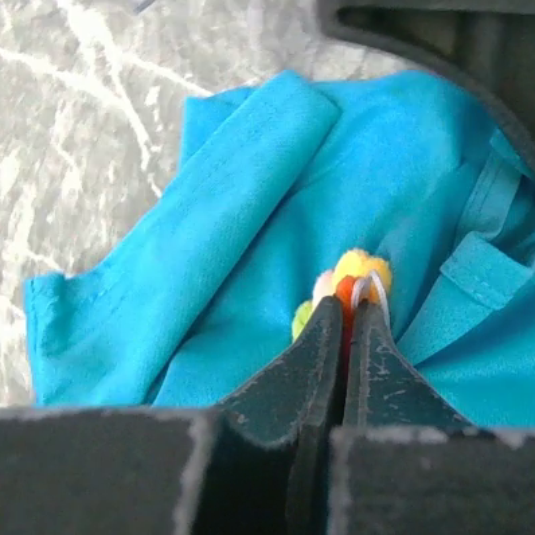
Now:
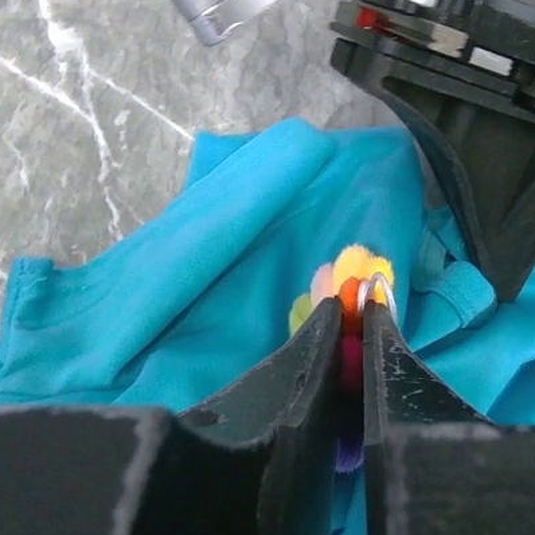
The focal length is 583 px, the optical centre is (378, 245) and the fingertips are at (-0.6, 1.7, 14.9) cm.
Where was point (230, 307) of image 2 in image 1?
[249, 300]
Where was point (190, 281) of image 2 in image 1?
[202, 282]
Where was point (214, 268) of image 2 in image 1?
[225, 263]
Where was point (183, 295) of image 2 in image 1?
[198, 296]
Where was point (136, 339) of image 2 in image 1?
[160, 349]
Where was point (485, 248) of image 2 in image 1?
out of view
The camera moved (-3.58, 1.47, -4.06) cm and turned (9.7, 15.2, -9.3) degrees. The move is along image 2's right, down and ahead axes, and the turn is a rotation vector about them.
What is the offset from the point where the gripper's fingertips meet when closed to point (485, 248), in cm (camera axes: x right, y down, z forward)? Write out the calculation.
In image 1: out of view, so can't triangulate
Depth by eye ≈ 22.0 cm
Right of the camera = (x - centre x) · depth / focal length = (485 - 378) · 22.0 / 583 = 4.0 cm
Down from the camera = (y - centre y) · depth / focal length = (248 - 245) · 22.0 / 583 = 0.1 cm
Offset = (right, down, depth) - fingertips = (4.0, 0.1, 22.0) - (-0.6, 1.7, 14.9) = (4.6, -1.6, 7.1) cm
Is that point where the fingertips would close? no
